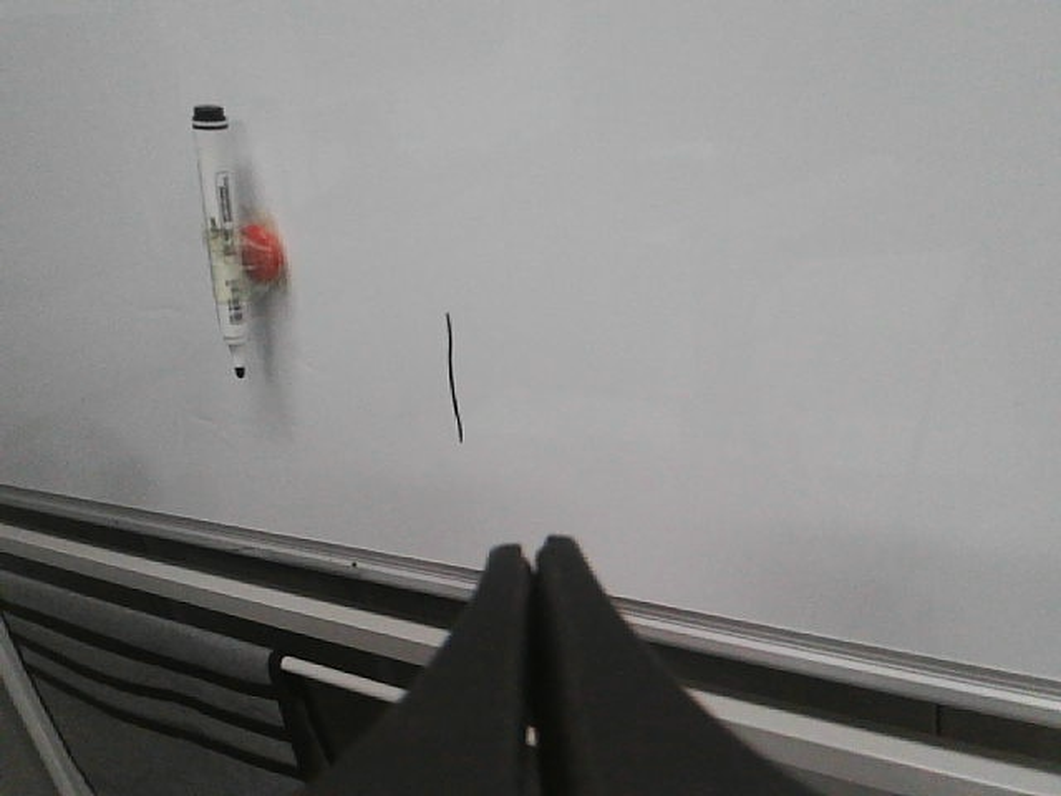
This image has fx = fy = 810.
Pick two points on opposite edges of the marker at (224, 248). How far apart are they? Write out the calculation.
Actual size ≈ 14.2 cm
Edges: (209, 106), (238, 376)
Apparent size = √((238 − 209)² + (376 − 106)²) = 272 px
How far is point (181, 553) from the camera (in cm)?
59.4
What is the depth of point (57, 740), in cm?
87.7
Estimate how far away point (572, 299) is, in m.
0.341
